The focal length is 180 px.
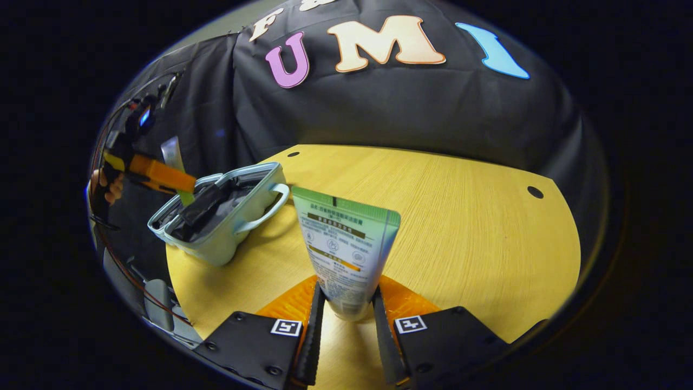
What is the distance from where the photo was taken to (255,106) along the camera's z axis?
716 millimetres

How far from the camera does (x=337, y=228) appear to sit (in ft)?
0.236

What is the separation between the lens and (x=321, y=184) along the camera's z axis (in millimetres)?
444

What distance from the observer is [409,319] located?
6.3cm

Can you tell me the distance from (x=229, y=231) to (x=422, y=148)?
59.1 cm

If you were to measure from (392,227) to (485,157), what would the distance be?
58.0cm

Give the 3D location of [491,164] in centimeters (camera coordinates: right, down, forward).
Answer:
(46.5, -13.3, 39.7)

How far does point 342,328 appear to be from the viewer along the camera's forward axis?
15.2cm

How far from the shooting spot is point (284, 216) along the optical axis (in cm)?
35.4

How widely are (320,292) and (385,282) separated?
51mm

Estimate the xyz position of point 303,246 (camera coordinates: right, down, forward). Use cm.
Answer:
(-7.2, 8.6, 27.8)

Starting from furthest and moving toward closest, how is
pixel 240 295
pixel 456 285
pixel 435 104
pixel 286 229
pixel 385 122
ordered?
1. pixel 385 122
2. pixel 435 104
3. pixel 286 229
4. pixel 240 295
5. pixel 456 285

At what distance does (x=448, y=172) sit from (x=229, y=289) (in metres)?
0.566

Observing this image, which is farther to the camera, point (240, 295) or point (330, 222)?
point (240, 295)

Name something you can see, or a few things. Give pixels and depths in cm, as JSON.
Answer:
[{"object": "suitcase", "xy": [227, 216], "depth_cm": 24.1}, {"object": "round wooden table", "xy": [460, 216], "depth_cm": 26.7}]

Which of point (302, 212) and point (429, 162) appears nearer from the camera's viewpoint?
point (302, 212)

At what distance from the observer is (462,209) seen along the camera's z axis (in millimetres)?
281

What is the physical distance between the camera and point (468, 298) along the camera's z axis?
0.472 feet
